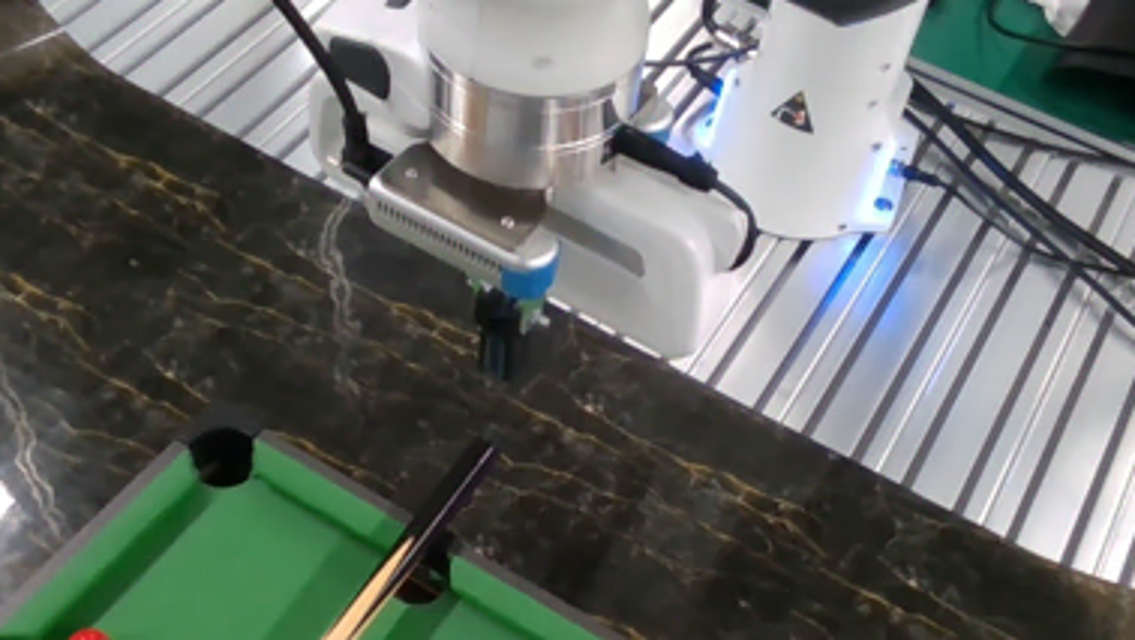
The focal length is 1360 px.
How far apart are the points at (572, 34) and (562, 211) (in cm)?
9.3
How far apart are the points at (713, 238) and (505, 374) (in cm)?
17.0
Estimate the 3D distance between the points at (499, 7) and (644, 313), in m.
0.15
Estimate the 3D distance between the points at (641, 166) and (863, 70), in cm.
53.4
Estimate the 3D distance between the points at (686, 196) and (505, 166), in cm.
7.0
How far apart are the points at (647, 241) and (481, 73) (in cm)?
9.6
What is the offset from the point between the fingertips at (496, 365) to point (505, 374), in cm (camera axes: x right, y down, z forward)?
0.5, 0.5, -1.4
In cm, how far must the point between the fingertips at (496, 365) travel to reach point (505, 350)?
3.1
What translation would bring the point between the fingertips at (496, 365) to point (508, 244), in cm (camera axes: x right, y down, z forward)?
1.2, -4.8, -10.1
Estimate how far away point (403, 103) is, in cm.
52.6
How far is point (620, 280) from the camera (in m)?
0.56
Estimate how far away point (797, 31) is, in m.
1.00
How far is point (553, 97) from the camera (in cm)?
48.7
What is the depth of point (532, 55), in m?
0.47
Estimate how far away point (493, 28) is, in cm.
47.0
